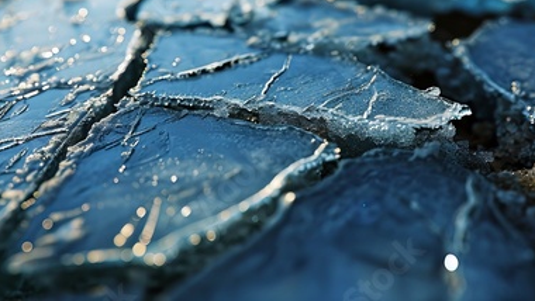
Query: The ice shard near (292, 90) — real length? Answer in a sentence.
Result: I make the ice shard near (292, 90) about 12.0 centimetres.
